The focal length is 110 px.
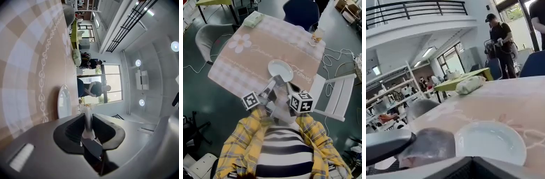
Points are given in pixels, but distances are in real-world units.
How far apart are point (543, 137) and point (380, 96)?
3.243 meters

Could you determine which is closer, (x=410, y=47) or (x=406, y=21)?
(x=406, y=21)

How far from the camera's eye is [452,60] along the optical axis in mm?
5094

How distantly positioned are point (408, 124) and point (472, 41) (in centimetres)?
460.8

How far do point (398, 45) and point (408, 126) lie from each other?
3585 millimetres

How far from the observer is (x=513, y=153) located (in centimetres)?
13.7

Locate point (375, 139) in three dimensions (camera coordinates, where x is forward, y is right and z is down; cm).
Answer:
(10.6, -9.3, 5.5)

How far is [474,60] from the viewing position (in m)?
4.306

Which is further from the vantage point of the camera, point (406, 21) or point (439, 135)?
point (406, 21)

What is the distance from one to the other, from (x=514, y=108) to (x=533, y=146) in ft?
0.458

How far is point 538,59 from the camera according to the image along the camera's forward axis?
698 millimetres

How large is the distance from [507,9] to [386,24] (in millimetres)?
3854

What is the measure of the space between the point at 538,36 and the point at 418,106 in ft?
13.151

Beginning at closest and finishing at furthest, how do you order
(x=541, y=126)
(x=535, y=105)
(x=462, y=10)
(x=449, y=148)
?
(x=449, y=148), (x=541, y=126), (x=535, y=105), (x=462, y=10)

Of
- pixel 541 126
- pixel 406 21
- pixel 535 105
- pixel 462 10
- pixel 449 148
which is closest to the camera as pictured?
pixel 449 148

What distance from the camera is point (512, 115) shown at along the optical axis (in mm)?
246

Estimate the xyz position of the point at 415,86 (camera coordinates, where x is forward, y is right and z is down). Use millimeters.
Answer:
(3021, -1095, -98)

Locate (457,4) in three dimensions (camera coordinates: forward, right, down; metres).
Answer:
(3.910, 0.006, -3.411)

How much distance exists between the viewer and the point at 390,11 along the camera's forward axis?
9.132 ft

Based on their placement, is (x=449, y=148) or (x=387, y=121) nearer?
(x=449, y=148)

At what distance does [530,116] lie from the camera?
208 mm

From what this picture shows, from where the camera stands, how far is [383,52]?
3207mm

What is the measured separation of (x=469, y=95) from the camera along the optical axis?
0.556 metres
